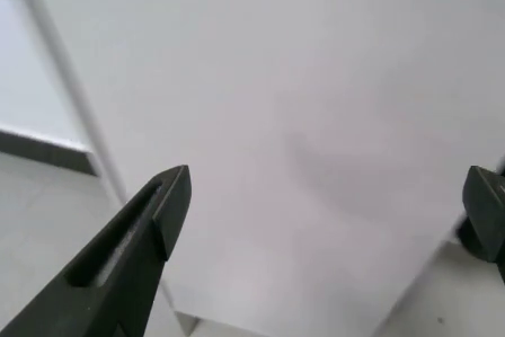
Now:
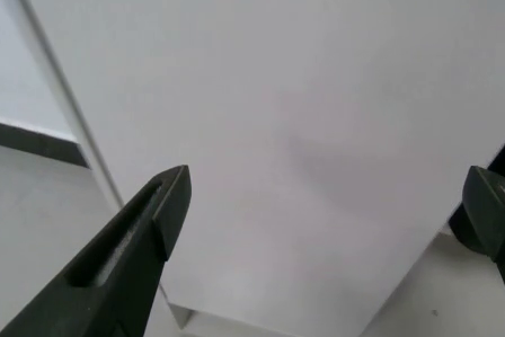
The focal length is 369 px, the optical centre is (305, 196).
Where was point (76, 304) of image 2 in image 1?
on the gripper
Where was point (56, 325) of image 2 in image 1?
on the gripper
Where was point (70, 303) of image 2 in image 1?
on the gripper
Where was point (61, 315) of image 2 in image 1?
on the gripper
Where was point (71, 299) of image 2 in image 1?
on the gripper
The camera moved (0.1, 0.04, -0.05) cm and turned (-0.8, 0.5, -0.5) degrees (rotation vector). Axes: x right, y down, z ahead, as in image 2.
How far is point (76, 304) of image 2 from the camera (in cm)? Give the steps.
Same point in image 1: it moves with the camera, so can't triangulate
Estimated depth ≈ 6.8 cm
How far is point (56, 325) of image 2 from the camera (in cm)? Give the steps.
Same point in image 1: it moves with the camera, so can't triangulate
Estimated depth ≈ 6.5 cm
